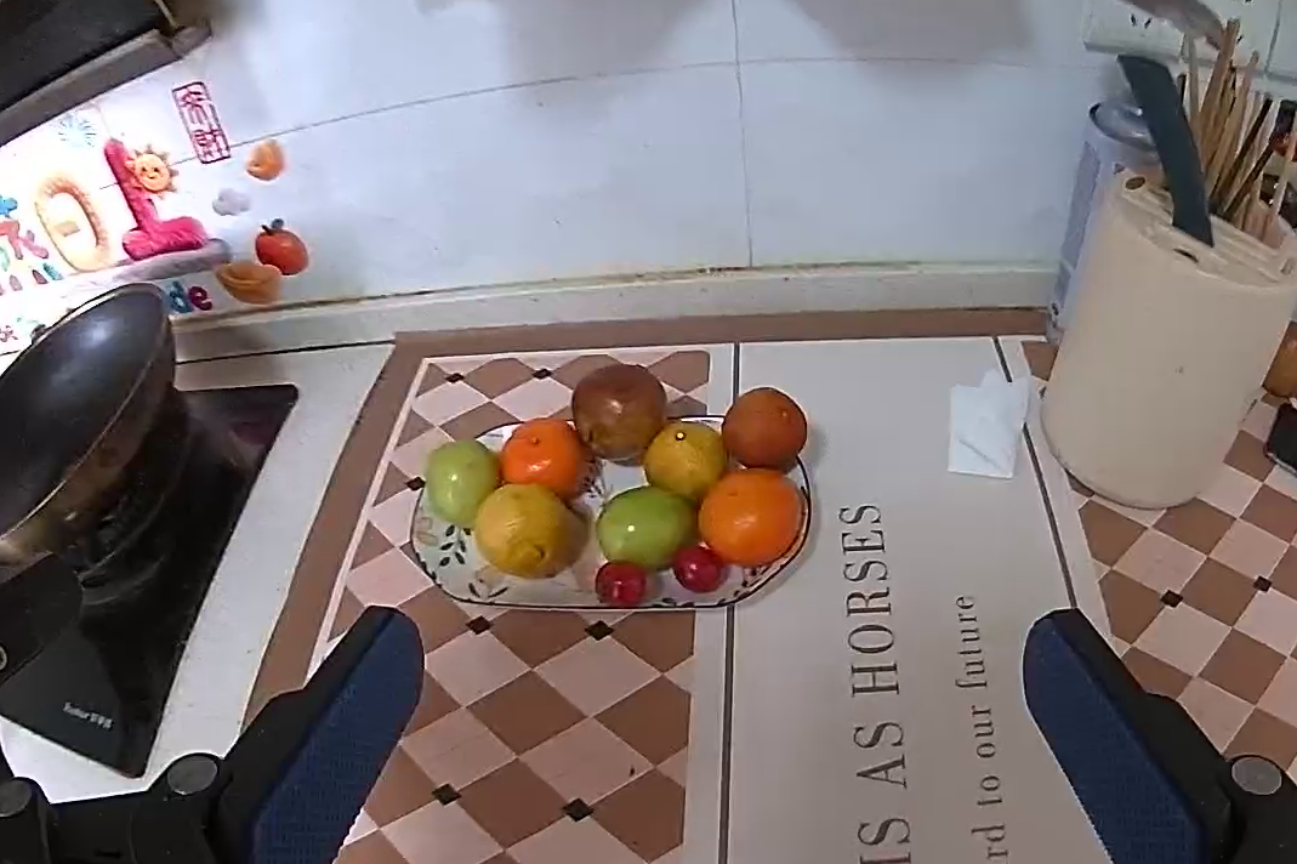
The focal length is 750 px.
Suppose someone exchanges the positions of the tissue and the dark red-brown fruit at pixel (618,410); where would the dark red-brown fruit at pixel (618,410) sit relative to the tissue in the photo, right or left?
Right
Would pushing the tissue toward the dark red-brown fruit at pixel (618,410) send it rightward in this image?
No
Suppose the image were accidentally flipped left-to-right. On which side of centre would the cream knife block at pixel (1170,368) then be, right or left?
Left
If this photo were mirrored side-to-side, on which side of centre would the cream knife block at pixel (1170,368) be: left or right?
Left
